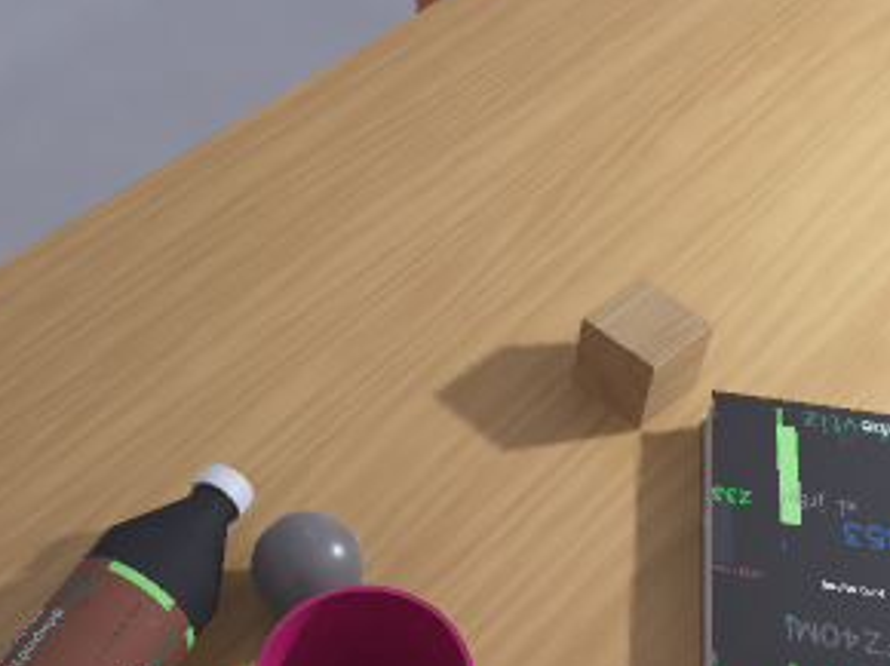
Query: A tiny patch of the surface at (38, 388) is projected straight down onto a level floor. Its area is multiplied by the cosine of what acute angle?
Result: Roughly 0°
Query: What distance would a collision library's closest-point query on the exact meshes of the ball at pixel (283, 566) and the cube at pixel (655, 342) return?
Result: Roughly 187 mm
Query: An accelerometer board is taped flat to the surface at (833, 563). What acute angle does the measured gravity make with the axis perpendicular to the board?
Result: Roughly 0°
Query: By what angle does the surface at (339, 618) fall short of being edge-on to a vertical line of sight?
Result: Roughly 2°
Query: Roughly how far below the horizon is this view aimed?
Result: Roughly 45°
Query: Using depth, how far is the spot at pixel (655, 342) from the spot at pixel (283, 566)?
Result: Roughly 249 mm
